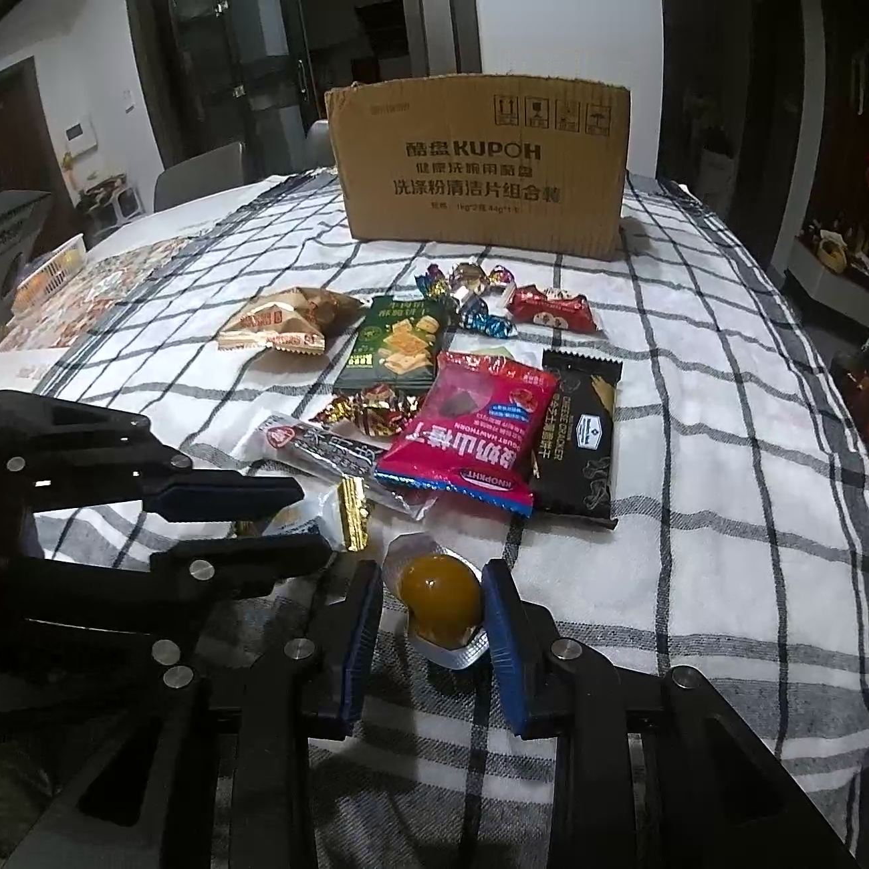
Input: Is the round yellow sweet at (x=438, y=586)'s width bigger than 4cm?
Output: no
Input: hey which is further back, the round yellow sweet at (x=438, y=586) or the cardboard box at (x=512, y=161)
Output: cardboard box
